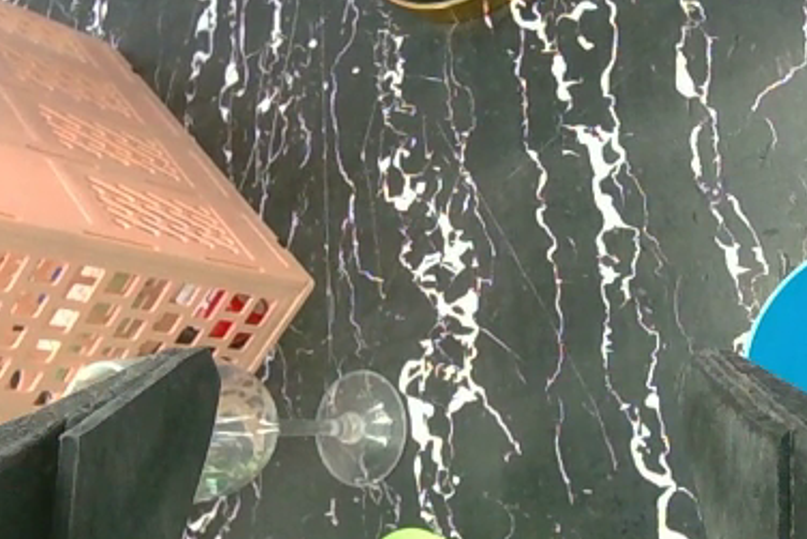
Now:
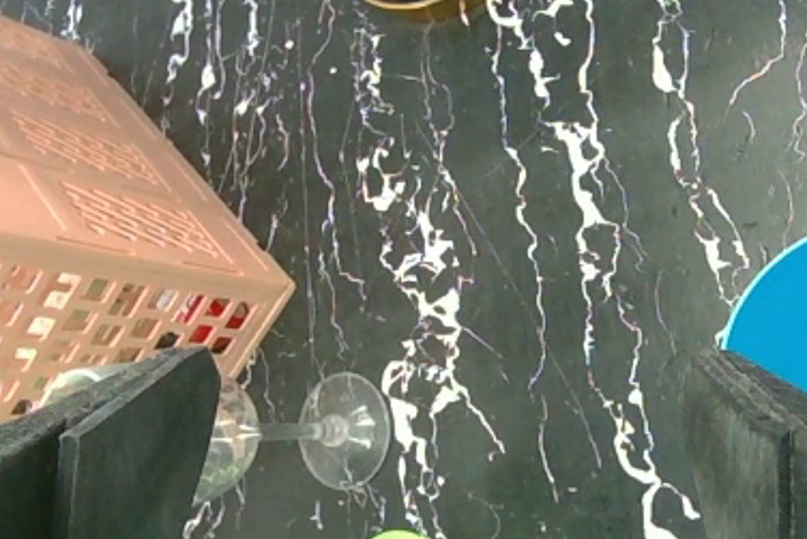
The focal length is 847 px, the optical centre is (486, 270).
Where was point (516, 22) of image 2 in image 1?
[539, 25]
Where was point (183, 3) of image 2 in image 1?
[208, 0]
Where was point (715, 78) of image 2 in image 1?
[738, 84]
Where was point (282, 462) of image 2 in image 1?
[298, 458]
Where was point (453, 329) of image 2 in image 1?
[471, 330]
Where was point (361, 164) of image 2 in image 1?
[382, 163]
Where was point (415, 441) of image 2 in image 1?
[431, 440]
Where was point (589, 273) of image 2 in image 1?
[608, 277]
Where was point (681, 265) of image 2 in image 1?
[700, 270]
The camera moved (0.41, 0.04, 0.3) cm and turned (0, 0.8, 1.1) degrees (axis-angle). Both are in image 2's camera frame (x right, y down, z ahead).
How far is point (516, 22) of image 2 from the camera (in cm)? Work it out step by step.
Same point in image 1: (539, 25)
Lens distortion: small
Corrected for the turn = (539, 25) rotated by (0, -0.8, -1.1) degrees = (522, 24)
Shift in x = 522 - 516 = 6 px, too small to triangulate
Estimated depth ≈ 48.5 cm
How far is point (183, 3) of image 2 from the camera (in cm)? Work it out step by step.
Same point in image 1: (208, 0)
Lens distortion: small
Corrected for the turn = (208, 0) rotated by (0, -0.8, -1.1) degrees = (190, 4)
Shift in x = 190 - 183 = 7 px, too small to triangulate
Estimated depth ≈ 64.4 cm
